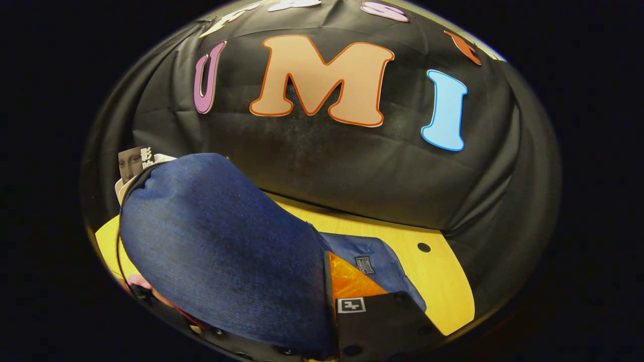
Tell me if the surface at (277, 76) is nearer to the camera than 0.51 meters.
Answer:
Yes.
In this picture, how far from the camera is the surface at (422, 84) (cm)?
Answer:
30.0 centimeters.
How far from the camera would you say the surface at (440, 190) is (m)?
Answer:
0.421 meters.
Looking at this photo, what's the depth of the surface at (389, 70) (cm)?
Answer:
29.4 centimeters.
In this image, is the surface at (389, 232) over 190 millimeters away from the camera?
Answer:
Yes.
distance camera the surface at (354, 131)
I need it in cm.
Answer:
39.0 centimeters.
